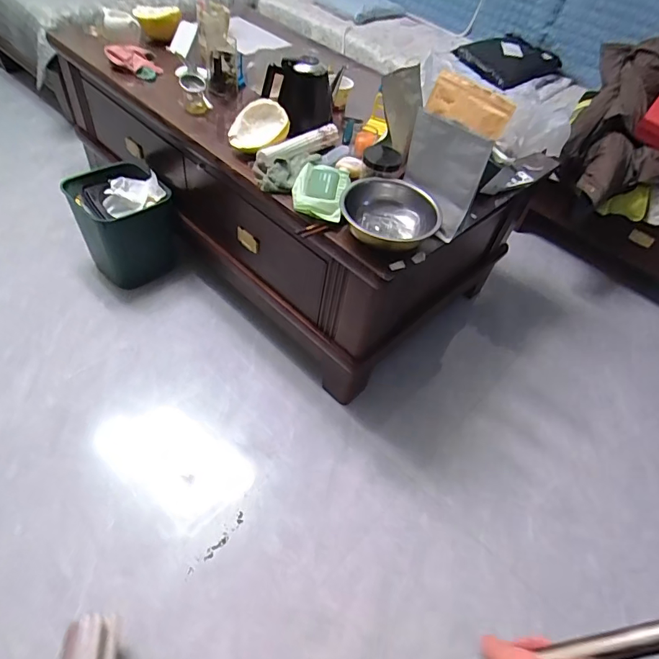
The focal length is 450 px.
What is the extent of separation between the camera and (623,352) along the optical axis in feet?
4.95

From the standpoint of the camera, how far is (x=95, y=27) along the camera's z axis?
132.6 cm

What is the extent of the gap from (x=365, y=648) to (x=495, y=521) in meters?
0.41

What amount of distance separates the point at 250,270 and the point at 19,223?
2.694 feet

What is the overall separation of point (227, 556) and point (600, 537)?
0.87m

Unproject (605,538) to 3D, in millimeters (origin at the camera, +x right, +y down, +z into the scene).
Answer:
(658, 498, 1064)

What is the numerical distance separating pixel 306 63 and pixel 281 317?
590 millimetres

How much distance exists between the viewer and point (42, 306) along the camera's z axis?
1212mm

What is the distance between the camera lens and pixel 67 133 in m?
1.73

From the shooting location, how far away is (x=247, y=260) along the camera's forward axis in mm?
1159

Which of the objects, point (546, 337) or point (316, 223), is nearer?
point (316, 223)

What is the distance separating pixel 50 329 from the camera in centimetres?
117.8

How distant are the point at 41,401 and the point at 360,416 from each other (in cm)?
78.7

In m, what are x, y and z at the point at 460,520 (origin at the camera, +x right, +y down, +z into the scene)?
(0.308, 0.450, 1.051)

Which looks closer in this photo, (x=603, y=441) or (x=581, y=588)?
(x=581, y=588)

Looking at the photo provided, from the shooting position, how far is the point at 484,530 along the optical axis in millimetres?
1042

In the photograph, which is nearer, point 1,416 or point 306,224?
point 306,224

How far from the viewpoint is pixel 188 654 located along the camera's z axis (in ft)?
2.65

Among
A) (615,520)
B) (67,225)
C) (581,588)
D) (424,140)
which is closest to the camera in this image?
(424,140)

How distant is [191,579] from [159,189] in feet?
3.21

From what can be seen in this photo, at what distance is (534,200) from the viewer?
1.56 metres

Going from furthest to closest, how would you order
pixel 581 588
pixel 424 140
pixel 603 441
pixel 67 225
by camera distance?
pixel 67 225 > pixel 603 441 > pixel 581 588 > pixel 424 140

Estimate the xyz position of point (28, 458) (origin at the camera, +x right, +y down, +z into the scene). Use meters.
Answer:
(-0.667, 0.285, 0.988)
